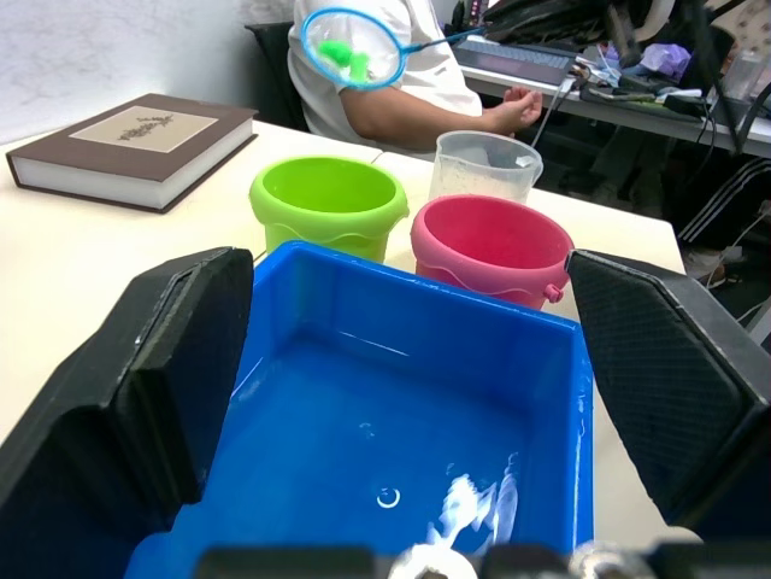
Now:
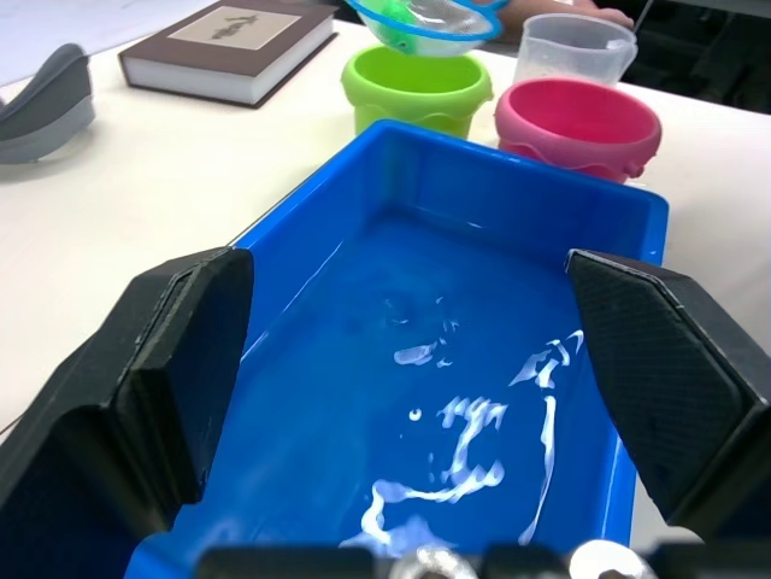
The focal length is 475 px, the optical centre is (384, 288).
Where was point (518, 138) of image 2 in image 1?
[435, 260]
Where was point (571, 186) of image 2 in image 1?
[491, 314]
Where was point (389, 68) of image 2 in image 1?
[299, 185]
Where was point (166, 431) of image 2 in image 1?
on the gripper
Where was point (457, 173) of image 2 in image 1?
[372, 298]
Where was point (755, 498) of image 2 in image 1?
on the gripper
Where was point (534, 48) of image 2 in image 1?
[446, 166]
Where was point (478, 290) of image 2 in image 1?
[400, 427]
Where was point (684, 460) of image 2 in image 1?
on the gripper
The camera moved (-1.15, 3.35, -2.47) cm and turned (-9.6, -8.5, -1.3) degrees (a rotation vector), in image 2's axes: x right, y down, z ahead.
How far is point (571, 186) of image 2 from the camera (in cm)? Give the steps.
Match in image 1: (491, 314)
Lens distortion: small
With the camera's turn undone = (491, 314) rotated by (9.6, 8.5, 1.3) degrees = (569, 237)
Disparity in y = 237 - 186 = 51 px
Pixels from centre = 237 - 288 = -51 px
Depth = (focal length * move down - pixels from centre * move ahead) / disparity = (475 * 3.35 - (-51) * (-2.47)) / 51 = (1591.25 - 125.97) / 51 = 1465.28 / 51 = 28.7 cm
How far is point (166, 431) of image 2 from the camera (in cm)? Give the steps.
Match in image 1: it moves with the camera, so can't triangulate
Estimated depth ≈ 6.1 cm
